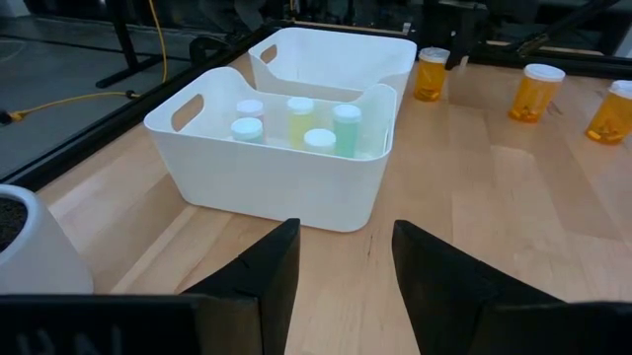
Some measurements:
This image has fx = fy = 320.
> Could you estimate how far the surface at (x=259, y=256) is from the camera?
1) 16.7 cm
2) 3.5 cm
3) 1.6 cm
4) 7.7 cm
4
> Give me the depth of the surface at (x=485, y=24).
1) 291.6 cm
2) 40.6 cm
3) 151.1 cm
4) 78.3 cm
2
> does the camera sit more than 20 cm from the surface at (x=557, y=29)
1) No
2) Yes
2
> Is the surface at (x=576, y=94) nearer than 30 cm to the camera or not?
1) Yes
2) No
2
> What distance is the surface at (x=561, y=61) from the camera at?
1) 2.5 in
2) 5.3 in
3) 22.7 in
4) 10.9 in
3
